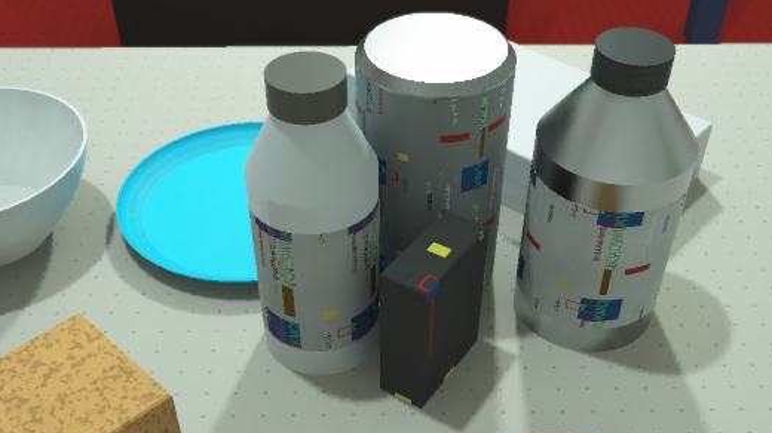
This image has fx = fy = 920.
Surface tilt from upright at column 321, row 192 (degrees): 27
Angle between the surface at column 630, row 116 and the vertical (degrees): 37
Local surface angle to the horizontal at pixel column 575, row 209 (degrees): 90
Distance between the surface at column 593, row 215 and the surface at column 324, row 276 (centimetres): 11.0
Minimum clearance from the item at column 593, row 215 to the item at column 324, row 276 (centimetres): 6.6
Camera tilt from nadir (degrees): 52
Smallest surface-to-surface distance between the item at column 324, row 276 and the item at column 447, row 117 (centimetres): 0.6
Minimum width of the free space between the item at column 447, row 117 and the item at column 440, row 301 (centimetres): 0.4
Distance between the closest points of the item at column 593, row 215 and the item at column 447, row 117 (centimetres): 1.2
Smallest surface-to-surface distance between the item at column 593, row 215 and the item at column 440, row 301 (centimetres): 2.6
